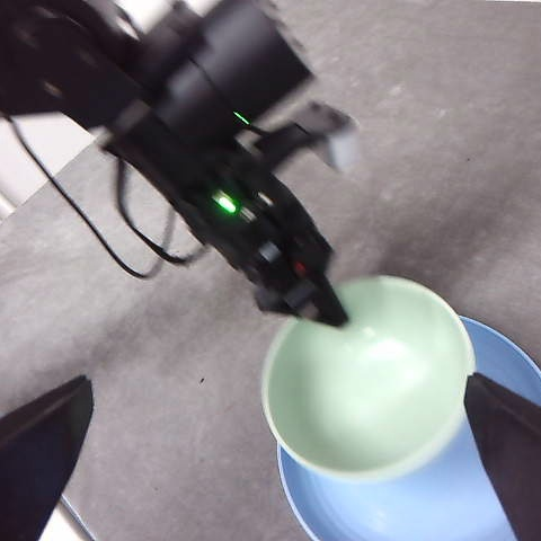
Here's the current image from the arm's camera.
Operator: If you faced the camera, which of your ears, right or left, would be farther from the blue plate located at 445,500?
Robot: right
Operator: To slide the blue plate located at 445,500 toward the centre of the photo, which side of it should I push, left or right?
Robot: right
